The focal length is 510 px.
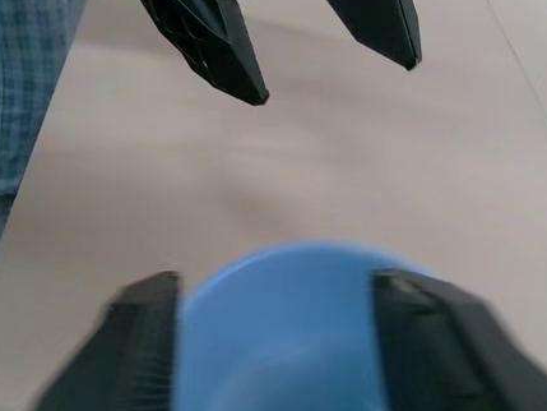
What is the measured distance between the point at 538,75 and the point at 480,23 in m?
0.078

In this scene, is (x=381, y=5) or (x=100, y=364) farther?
(x=381, y=5)

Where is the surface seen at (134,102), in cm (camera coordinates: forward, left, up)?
(31.6, 8.8, 6.5)

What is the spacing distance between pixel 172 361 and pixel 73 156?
228 mm

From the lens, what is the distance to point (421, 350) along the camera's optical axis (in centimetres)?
7.3

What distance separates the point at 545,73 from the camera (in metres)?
0.489

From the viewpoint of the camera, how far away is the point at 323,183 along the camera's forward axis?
31.9 centimetres

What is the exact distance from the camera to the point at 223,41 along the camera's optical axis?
15.6 centimetres

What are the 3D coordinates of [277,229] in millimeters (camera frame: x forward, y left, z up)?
(287, -2, -14)

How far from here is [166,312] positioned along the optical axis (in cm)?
7.8

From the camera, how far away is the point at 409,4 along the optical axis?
219 mm

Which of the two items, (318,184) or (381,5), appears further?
(318,184)

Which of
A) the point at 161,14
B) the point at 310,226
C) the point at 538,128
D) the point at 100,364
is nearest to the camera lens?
the point at 100,364

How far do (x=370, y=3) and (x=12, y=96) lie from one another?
0.776 meters

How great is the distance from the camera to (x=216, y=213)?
0.922 feet

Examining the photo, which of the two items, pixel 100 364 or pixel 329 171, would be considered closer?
pixel 100 364

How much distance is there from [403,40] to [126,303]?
180 mm

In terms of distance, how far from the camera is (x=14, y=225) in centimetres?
24.3

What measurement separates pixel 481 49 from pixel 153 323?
1.595 ft

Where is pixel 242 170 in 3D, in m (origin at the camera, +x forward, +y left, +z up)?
(0.306, 0.019, 0.021)

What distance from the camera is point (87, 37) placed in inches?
13.44

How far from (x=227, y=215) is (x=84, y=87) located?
127mm

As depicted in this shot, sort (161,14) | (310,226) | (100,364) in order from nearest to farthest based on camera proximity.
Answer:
(100,364) < (161,14) < (310,226)
